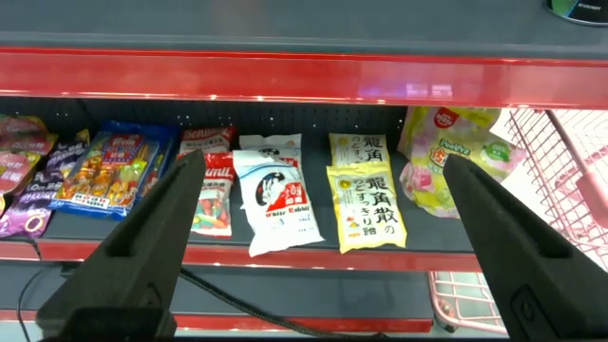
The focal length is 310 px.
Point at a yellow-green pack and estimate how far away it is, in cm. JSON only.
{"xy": [368, 215], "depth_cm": 50.3}
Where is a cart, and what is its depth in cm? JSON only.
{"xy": [461, 295], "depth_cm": 73.5}
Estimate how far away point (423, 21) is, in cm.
22.5
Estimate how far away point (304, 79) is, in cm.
22.1
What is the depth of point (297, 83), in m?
0.223
